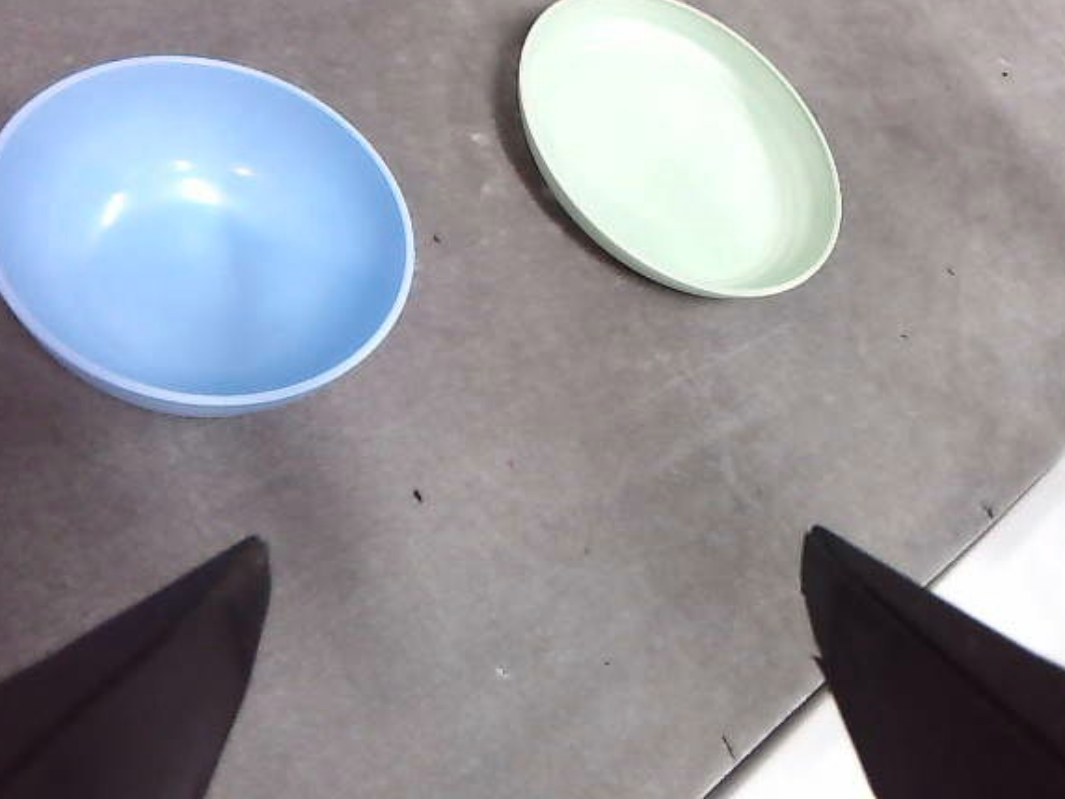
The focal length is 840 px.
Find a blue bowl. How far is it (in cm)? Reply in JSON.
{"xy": [196, 231], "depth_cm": 32.8}
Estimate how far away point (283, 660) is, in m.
0.285
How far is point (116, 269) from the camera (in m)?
0.309
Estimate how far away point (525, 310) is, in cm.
39.2
